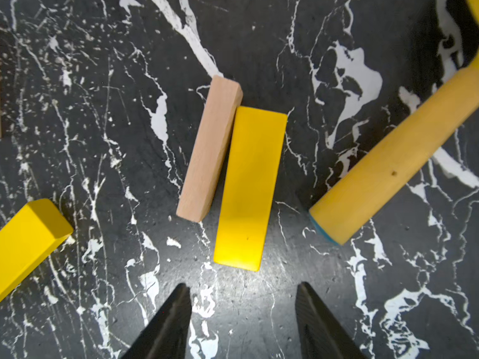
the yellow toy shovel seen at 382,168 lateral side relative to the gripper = right
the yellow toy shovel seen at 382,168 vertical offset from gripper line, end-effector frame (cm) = 4.1 up
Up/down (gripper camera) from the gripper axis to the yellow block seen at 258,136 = up
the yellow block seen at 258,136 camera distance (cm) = 12.0
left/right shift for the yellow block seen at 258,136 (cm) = 0.7 to the right
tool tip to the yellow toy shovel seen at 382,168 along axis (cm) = 3.4
